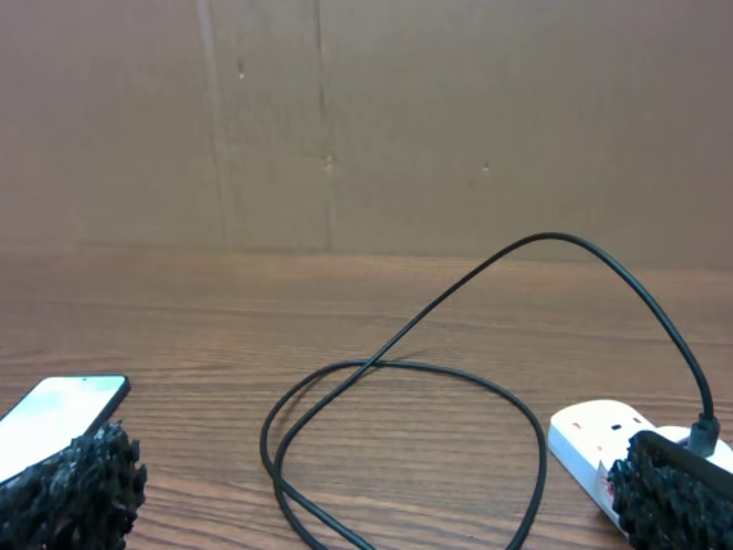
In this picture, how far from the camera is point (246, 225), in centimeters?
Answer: 66.7cm
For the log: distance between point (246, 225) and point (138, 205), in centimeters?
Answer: 15.6cm
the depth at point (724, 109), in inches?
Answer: 19.9in
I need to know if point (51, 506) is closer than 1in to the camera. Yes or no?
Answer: no
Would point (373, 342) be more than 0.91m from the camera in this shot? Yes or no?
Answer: no
